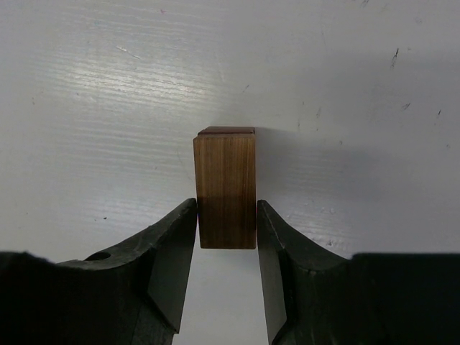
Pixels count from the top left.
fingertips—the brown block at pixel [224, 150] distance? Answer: About 3 cm.
